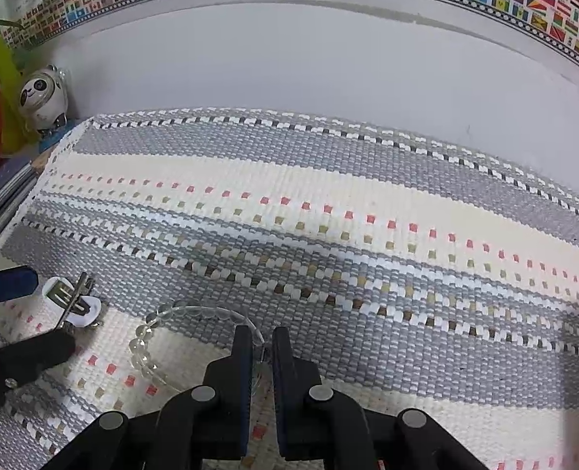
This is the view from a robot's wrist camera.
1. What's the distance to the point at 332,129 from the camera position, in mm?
about 213 mm
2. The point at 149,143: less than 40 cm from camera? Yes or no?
yes
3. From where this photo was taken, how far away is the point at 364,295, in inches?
about 5.6 in
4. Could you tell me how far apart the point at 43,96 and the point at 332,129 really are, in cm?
about 34.9 cm
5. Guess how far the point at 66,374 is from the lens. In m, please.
about 0.111 m
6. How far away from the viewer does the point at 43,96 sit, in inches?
about 9.8 in
